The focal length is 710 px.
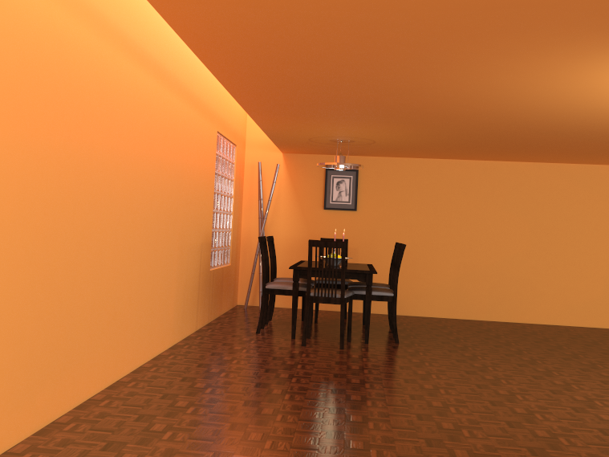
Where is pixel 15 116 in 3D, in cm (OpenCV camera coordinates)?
(-105, -41, 252)

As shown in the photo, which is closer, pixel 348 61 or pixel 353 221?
pixel 348 61

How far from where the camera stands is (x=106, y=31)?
11.1 ft

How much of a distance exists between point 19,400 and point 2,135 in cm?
102

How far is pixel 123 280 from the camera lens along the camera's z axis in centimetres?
387

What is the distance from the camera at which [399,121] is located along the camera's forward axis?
5.34m

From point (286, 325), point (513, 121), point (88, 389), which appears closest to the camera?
point (88, 389)

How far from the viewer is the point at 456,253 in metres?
7.80

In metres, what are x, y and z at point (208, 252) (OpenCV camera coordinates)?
(-0.84, 0.21, 6.17)

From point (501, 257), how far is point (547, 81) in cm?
420

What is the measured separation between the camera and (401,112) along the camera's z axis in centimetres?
495

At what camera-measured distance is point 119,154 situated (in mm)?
3683

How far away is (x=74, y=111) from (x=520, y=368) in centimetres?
348

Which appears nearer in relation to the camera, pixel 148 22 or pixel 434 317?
pixel 148 22

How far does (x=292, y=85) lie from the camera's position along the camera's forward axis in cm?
415

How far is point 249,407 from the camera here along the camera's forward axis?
11.4 feet

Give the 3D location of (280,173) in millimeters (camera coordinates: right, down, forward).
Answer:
(-270, -620, 7928)

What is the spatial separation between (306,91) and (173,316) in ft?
6.16

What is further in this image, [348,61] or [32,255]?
[348,61]

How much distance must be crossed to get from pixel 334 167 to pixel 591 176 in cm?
298

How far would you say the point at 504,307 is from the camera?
7766 mm

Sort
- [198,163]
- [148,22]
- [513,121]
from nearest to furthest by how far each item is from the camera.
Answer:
1. [148,22]
2. [513,121]
3. [198,163]

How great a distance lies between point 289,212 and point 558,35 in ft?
16.9
